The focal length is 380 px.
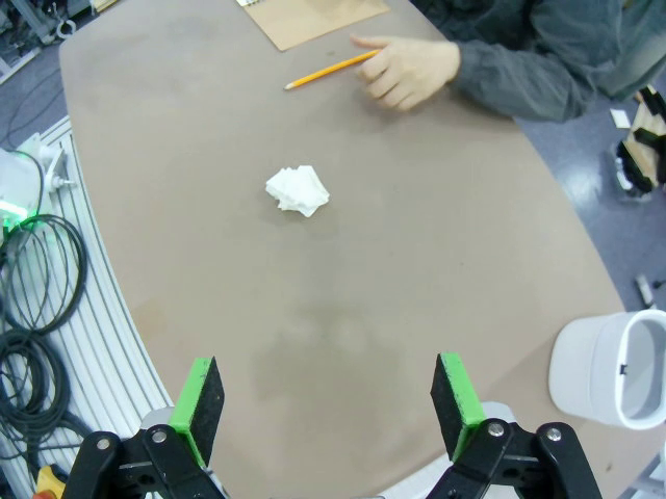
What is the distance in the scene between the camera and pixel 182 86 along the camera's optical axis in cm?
48.8

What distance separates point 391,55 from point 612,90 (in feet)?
6.380

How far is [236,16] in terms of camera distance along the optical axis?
1.702ft

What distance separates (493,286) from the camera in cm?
44.4

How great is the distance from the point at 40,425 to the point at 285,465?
0.488m

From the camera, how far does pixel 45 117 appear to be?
56.81 inches

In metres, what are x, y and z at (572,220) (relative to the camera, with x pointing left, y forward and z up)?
(-0.344, 0.466, 0.054)

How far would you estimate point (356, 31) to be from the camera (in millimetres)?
516

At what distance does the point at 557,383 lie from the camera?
398 millimetres

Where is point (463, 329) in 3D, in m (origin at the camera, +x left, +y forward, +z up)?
(-0.156, 0.432, -0.085)

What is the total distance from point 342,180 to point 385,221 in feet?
0.244

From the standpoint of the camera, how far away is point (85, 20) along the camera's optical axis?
1.540 m

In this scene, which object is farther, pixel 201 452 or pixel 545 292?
pixel 545 292

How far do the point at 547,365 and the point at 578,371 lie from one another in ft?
0.224

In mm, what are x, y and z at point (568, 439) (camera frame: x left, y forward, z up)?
(-63, 79, -48)

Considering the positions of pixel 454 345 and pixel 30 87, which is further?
pixel 30 87

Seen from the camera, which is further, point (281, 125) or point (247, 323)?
point (281, 125)

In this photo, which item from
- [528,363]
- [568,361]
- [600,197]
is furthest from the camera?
[600,197]

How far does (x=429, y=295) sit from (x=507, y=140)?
25.7cm

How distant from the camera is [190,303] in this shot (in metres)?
0.428

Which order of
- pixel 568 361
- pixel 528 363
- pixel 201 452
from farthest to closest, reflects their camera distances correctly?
pixel 528 363 → pixel 568 361 → pixel 201 452

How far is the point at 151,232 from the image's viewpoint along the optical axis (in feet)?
1.455

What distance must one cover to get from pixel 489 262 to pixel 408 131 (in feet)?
0.665
